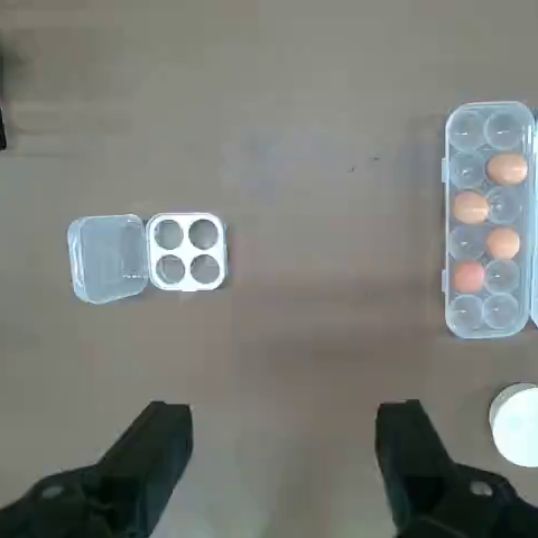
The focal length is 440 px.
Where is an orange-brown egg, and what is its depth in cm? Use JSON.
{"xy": [502, 240], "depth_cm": 54.5}
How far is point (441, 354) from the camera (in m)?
0.618
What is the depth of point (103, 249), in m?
0.517
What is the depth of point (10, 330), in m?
0.620
